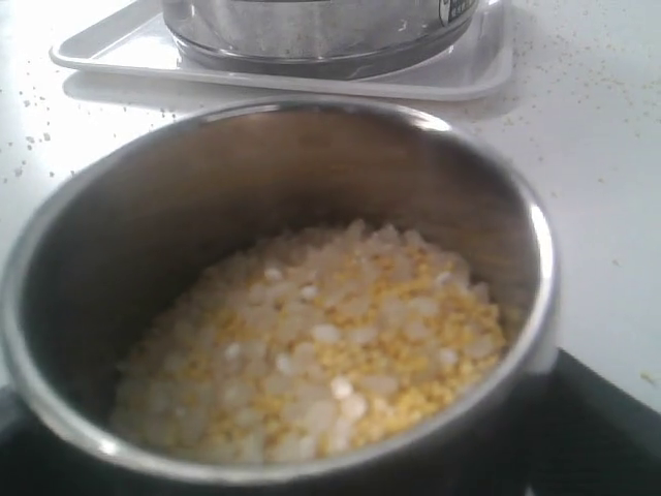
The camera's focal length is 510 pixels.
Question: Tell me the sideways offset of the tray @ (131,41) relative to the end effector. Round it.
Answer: left: 13 cm

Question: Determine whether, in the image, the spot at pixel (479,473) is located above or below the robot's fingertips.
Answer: below

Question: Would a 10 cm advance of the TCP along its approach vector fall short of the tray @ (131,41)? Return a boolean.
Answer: true

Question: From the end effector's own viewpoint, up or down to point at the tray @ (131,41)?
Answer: up

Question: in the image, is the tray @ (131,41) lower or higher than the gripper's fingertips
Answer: higher

